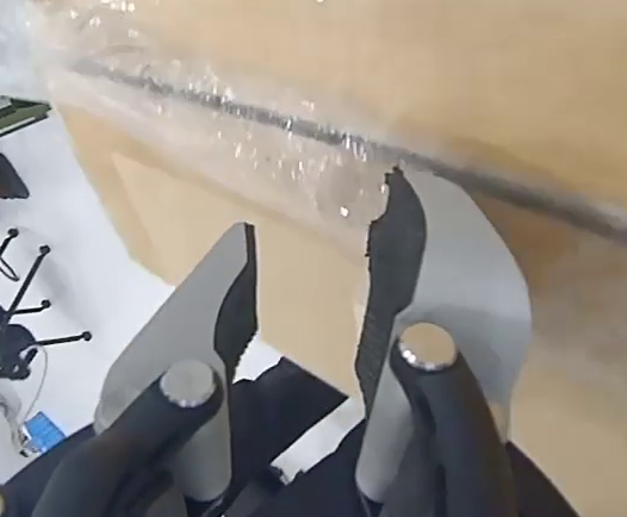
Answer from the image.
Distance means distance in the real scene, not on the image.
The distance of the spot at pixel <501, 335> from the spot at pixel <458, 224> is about 0.7 in.
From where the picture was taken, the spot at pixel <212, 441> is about 3.2 in away.
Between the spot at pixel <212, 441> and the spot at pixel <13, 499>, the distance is 1.0 in.
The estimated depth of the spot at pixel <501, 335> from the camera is 3.4 in.
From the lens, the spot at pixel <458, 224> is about 3.6 in away.
